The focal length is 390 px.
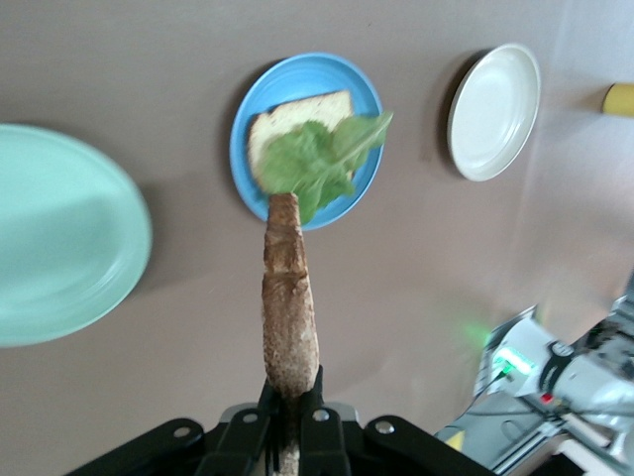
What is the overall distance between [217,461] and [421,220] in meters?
0.58

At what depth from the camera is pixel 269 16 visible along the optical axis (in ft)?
1.27

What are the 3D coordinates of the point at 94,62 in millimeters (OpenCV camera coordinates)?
(-194, -154, 327)

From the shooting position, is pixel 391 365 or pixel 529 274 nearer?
pixel 391 365

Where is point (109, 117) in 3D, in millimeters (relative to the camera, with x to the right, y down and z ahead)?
(-192, -114, 347)

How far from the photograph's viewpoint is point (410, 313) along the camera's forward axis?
0.71 metres

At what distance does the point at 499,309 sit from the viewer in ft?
2.96

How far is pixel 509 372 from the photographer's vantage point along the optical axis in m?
0.95

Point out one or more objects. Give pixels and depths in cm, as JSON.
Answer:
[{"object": "blue plate", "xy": [308, 72], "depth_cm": 42.5}, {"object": "held slice", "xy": [289, 308], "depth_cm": 13.0}]

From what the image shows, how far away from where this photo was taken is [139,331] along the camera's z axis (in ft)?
1.45

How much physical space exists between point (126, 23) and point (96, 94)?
0.07 meters

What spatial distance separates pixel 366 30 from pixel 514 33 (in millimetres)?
280

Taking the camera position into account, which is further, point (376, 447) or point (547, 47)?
point (547, 47)

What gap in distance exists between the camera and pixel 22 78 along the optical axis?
1.005 feet

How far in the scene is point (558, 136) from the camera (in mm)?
747

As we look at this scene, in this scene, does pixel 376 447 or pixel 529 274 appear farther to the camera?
pixel 529 274

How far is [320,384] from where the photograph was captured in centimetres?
14.7

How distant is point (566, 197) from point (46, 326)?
38.59 inches
